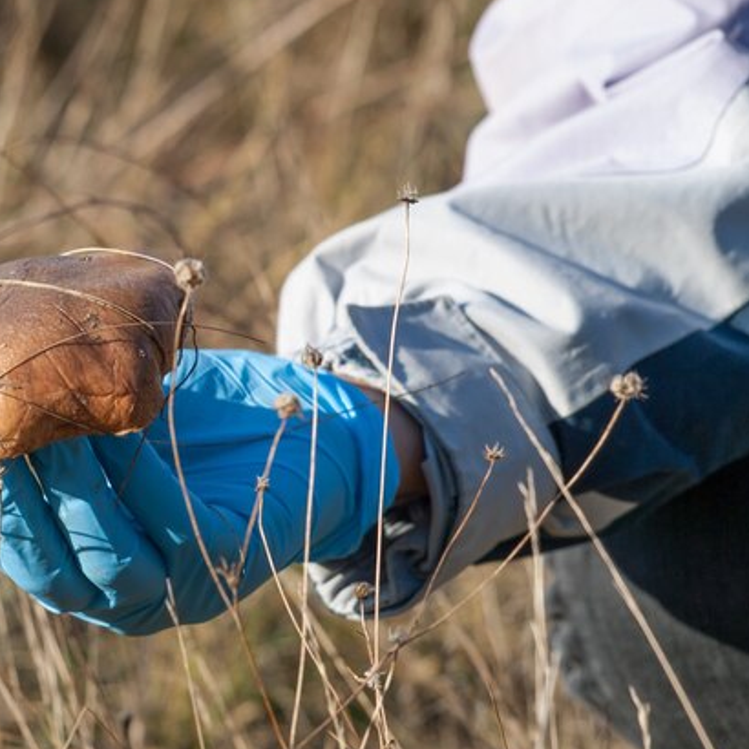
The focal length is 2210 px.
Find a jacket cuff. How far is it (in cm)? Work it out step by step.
Position in the image: (452, 453)
Endpoints: (411, 603), (455, 304)
Apparent size = sqrt((455 - 411)**2 + (603 - 304)**2) = 302 px
Actual size ~ 11.2 cm
Distance = focal length * actual size / apparent size = 2210 * 11.2 / 302 = 82.0 cm
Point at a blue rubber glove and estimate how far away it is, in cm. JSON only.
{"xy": [139, 501], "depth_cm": 73.9}
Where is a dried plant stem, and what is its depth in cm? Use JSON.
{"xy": [201, 539], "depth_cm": 73.9}
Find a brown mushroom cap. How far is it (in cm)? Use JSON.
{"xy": [11, 355], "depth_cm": 67.2}
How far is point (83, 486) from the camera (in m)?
0.718
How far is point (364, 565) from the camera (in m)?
0.831
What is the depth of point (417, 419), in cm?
81.3
